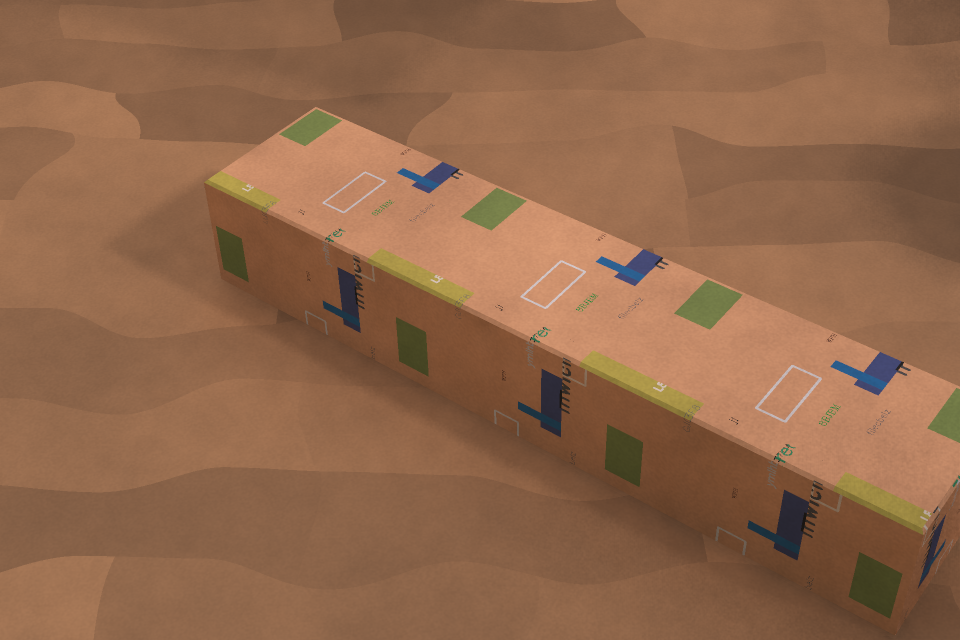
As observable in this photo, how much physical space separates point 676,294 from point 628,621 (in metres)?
0.078

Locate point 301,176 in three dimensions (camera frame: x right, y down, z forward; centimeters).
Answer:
(-4.7, -3.8, 38.0)

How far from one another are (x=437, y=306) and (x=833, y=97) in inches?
7.29

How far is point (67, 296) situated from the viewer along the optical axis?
0.400 metres

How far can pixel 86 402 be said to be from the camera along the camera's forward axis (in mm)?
368

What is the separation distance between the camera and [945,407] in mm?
313

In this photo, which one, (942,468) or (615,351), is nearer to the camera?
(942,468)

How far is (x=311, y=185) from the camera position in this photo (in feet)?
1.238

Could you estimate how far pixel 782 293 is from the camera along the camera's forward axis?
39.5 centimetres

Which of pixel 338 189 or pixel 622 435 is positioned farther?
pixel 338 189

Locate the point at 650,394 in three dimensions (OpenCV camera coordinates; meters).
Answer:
(0.037, 0.016, 0.317)

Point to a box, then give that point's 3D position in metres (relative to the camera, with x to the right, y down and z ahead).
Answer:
(607, 358), at (0.029, 0.009, 0.326)

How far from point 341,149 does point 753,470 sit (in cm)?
14.7

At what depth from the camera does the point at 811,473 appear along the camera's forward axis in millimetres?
299

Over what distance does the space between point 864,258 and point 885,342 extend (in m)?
0.035

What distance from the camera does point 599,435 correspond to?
1.100 feet

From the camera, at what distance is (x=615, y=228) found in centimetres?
41.7

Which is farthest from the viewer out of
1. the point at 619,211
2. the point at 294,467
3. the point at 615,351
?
the point at 619,211
